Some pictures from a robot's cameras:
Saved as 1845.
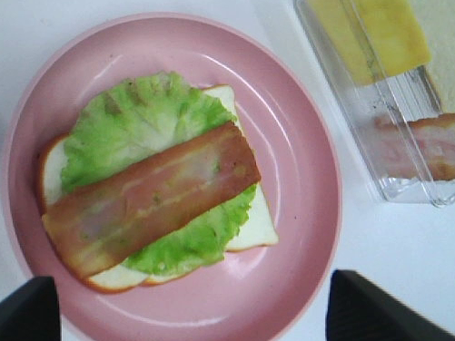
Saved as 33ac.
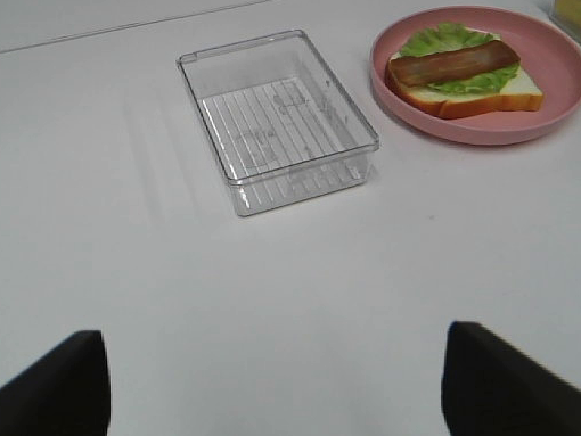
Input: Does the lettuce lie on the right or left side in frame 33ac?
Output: right
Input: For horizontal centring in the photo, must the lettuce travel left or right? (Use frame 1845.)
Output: right
